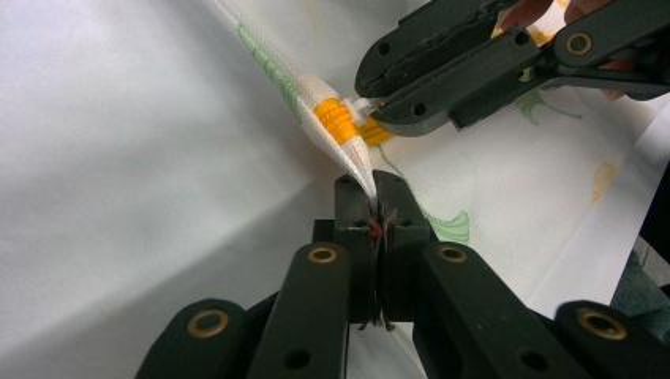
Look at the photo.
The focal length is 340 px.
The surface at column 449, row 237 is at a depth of 154 mm.
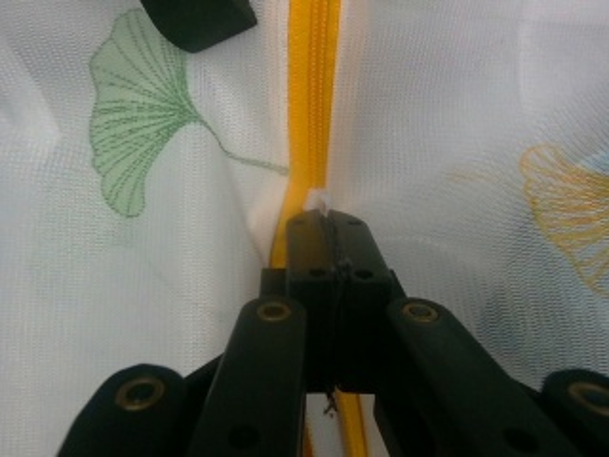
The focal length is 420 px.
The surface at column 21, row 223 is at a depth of 111 mm.
